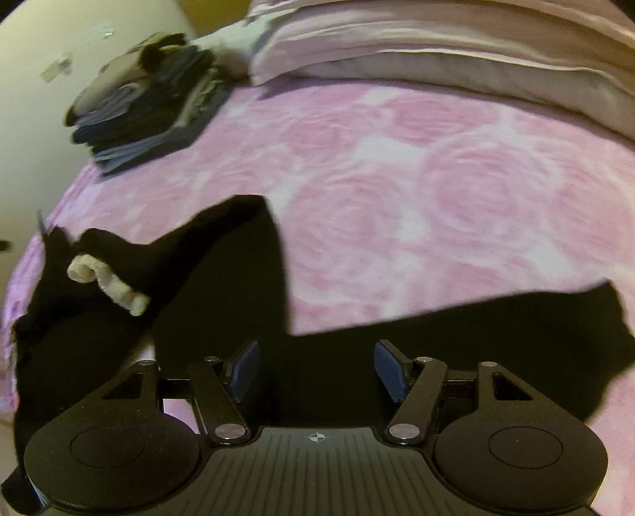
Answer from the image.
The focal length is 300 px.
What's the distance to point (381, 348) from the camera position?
11.7 cm

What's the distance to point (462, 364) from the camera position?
13.0 cm

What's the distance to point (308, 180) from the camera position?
28.2 cm

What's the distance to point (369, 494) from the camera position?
4.0 cm

